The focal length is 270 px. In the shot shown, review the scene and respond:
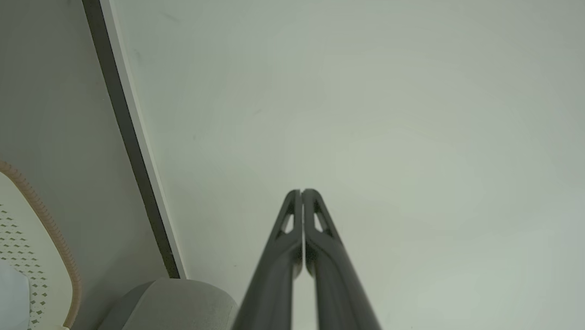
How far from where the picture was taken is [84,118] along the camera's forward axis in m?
0.592

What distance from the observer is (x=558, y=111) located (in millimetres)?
615

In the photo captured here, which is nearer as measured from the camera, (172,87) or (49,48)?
(49,48)

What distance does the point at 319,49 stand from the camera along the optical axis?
59.5 centimetres

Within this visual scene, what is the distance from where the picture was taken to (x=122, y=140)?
0.712 metres

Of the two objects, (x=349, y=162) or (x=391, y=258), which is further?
(x=391, y=258)

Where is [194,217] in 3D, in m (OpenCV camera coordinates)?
(-0.301, 0.163, 0.823)

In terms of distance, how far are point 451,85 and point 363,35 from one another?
0.238 meters

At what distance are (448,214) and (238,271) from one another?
0.708m

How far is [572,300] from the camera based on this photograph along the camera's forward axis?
0.902 metres

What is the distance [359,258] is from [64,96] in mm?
885

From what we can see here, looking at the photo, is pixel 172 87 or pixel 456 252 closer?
pixel 172 87

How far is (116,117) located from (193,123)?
202 millimetres

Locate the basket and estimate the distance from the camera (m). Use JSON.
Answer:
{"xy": [13, 240], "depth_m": 0.361}

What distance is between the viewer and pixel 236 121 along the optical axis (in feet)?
2.223

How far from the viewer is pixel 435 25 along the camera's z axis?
1.844 ft

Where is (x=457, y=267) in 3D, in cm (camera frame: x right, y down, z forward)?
(55.6, 34.5, 85.6)

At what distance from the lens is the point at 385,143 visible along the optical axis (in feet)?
2.243
